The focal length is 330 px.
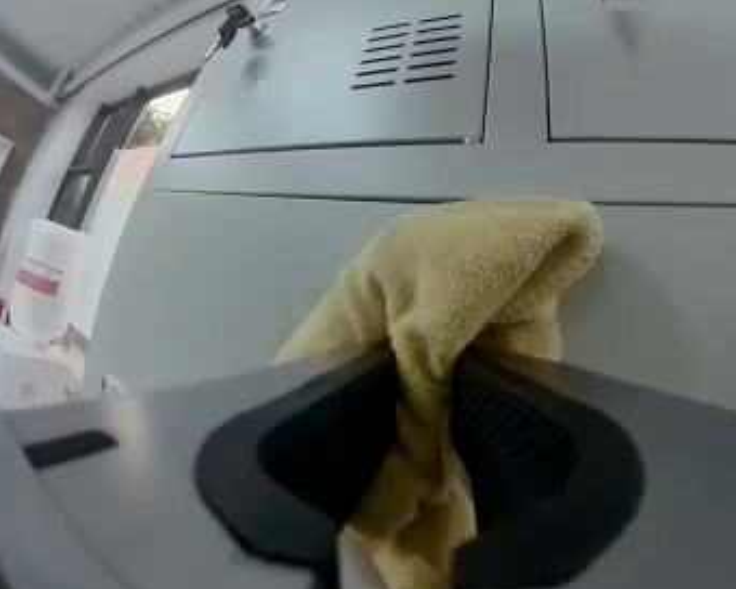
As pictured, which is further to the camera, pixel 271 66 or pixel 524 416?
pixel 271 66

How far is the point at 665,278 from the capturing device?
0.298 ft

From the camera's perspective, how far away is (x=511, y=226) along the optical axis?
9.8cm

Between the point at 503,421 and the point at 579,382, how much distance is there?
0.072 feet

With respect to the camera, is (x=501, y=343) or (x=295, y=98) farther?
(x=295, y=98)

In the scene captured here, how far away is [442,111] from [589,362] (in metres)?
0.132

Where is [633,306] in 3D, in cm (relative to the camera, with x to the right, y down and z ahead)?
(9.2, 1.0, 9.6)

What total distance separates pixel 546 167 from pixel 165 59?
2.848 m

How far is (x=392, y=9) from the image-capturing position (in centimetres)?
17.4

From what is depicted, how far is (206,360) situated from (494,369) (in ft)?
0.511

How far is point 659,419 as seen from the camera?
5.4cm

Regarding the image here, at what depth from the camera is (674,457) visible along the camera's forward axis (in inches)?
1.69

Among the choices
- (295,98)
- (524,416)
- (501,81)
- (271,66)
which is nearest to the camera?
(524,416)

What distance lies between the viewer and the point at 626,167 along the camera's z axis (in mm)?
99

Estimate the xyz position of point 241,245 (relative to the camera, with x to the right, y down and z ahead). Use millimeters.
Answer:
(-73, -25, 188)

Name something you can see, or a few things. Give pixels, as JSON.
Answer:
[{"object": "yellow cloth", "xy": [464, 263]}]

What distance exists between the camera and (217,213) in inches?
8.07

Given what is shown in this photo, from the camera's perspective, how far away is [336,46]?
0.624 feet
